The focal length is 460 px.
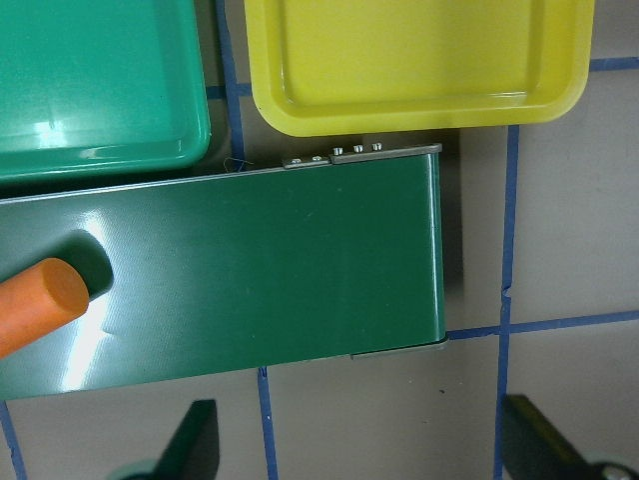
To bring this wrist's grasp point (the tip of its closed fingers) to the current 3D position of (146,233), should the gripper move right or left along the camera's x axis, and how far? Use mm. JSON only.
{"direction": "left", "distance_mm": 137}

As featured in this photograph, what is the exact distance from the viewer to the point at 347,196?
1.099 ft

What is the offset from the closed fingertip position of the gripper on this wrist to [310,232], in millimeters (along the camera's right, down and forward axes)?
(-20, -63, 180)

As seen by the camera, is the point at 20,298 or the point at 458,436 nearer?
the point at 20,298

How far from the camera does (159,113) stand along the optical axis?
0.372 meters

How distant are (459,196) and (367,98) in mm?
118

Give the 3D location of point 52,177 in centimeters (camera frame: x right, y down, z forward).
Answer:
(-20.8, -4.8, 35.8)

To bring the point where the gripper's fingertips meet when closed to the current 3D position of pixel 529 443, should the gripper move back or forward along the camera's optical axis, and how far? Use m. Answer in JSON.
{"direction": "back", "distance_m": 0.037}

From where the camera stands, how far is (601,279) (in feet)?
1.466

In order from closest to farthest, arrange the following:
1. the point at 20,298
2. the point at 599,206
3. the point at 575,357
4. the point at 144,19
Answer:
the point at 20,298 → the point at 144,19 → the point at 599,206 → the point at 575,357

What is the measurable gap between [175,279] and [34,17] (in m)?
0.224

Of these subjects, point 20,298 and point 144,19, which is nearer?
point 20,298

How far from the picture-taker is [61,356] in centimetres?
35.0

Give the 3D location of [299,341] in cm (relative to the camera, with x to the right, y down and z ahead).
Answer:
(-1.7, 7.9, 36.0)

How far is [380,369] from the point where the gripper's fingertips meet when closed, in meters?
0.304

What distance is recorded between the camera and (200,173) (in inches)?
15.29

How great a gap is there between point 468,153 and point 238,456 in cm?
36.5

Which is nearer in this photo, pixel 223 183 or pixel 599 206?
pixel 223 183

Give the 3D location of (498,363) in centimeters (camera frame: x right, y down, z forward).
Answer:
(17.6, 12.3, 46.2)

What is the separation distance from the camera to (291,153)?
1.282 ft

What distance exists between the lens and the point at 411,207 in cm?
34.1

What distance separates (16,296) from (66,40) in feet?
0.638

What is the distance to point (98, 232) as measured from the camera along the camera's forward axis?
32.9 cm

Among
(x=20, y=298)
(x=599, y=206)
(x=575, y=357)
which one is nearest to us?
(x=20, y=298)

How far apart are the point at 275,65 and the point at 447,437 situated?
1.301ft

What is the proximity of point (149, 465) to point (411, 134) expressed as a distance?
1.325 ft

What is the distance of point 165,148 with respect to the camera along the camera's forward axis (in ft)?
1.211
